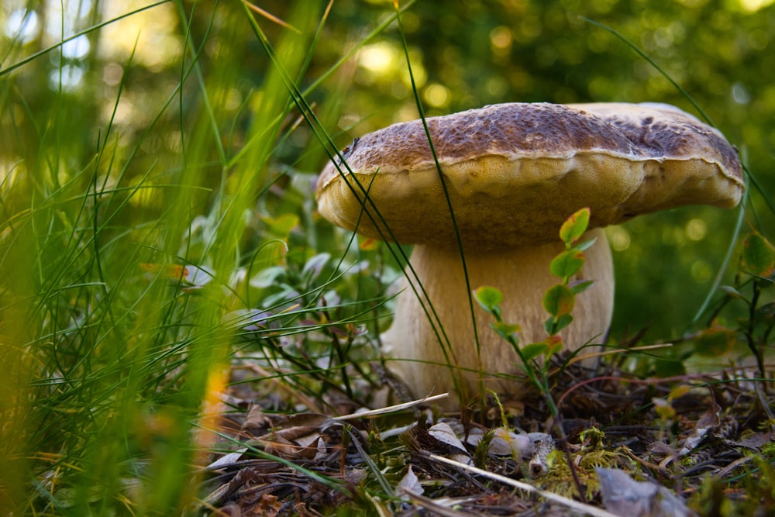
Which is farther out, the small green plant at pixel (x=551, y=304) or the mushroom?
The mushroom is deeper.
How far away does the mushroom stem at pixel (x=515, y=308) sit from the point where this was shot (cm)?
The depth is 27.1 cm.
How far away does point (x=397, y=378) sit from the point where this was shot (cm)?
About 29.3 cm from the camera.
How far from the camera would you say point (x=56, y=406) is (cm)?
It's 21.0 cm away.
